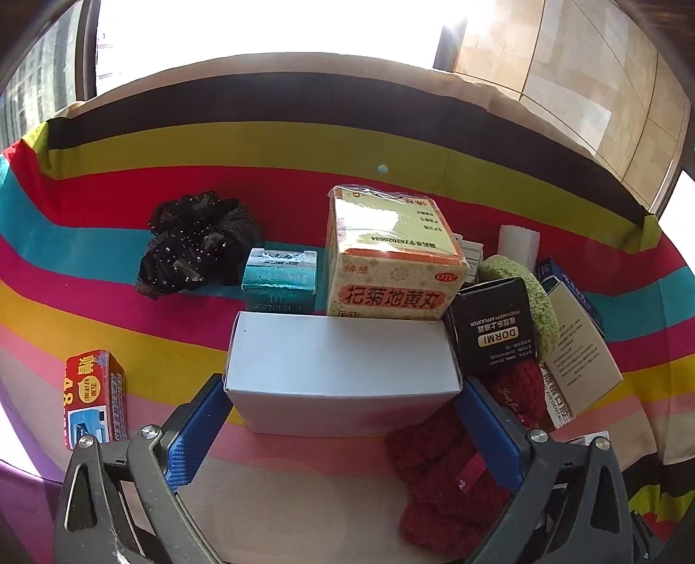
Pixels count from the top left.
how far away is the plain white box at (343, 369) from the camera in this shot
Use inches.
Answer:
Close to 3.8 inches.
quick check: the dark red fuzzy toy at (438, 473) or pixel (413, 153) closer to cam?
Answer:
The dark red fuzzy toy at (438, 473).
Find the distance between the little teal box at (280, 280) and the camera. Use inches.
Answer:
Roughly 4.7 inches.
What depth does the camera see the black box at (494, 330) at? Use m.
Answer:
The black box at (494, 330) sits about 0.108 meters away.
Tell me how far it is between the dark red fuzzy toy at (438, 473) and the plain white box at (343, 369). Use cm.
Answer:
Around 7.8 centimeters.
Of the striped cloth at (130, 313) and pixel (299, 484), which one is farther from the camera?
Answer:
My answer is the striped cloth at (130, 313).
